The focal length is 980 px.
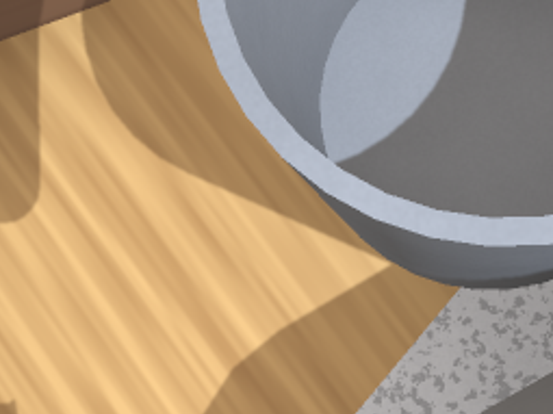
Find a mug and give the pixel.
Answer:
(521, 40)

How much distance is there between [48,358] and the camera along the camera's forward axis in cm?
19.5

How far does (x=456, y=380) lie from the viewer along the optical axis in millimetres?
179

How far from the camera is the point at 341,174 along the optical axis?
0.105 meters

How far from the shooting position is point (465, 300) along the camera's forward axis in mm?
181

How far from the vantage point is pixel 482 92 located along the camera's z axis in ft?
0.596
